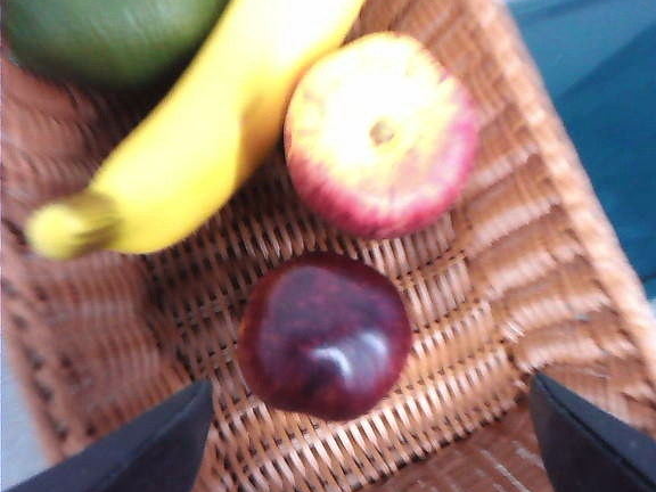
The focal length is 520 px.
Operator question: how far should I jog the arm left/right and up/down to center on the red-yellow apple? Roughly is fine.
0 centimeters right and 5 centimeters up to line up with the red-yellow apple.
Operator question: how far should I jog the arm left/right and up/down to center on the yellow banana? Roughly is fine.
6 centimeters left and 5 centimeters up to line up with the yellow banana.
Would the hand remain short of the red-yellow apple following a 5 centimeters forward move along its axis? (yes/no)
yes
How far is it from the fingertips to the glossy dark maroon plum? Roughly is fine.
Roughly 4 centimeters.
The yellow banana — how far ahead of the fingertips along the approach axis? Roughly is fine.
8 centimeters in the pointing direction.
